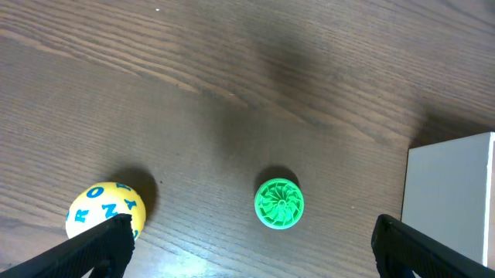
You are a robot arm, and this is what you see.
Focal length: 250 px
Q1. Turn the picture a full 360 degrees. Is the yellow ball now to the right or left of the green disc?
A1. Left

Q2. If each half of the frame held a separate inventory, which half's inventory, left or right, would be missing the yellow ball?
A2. Right

